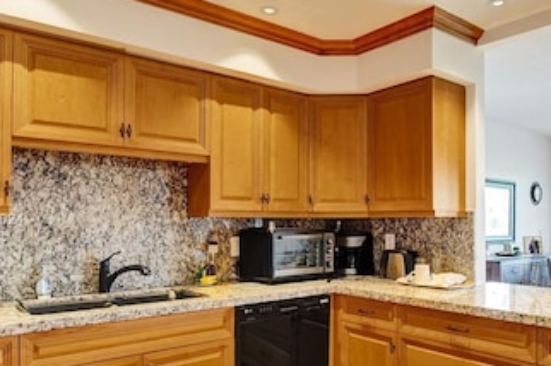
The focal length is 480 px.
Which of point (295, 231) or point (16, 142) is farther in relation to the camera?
point (295, 231)

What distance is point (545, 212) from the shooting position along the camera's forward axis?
668 centimetres

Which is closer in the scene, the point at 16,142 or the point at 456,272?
the point at 16,142

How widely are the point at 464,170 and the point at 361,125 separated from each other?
0.77m

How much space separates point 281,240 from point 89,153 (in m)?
1.17

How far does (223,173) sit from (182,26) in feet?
2.76

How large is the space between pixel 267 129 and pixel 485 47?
1.50 meters

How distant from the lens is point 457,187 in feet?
9.76

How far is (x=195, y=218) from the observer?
318 cm

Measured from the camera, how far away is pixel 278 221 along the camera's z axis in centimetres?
352

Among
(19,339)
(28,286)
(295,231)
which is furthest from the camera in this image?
(295,231)

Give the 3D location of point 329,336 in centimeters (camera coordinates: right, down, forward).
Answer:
(35, 96, 293)

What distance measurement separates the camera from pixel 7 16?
7.79 ft

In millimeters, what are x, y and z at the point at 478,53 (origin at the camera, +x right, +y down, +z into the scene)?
(1337, -843, 3037)

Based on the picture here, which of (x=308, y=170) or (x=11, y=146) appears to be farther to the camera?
(x=308, y=170)

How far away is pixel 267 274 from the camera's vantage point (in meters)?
3.04

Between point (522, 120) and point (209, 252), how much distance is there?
462cm

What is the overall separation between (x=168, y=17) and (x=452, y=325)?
2.21 m

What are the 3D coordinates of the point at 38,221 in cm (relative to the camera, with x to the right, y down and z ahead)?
(-120, 21, 272)

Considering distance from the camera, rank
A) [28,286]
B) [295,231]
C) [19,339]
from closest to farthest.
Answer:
[19,339] < [28,286] < [295,231]

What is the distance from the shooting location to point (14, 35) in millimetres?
2463

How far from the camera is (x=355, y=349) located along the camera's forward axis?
2824 millimetres

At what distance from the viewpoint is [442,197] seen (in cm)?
288
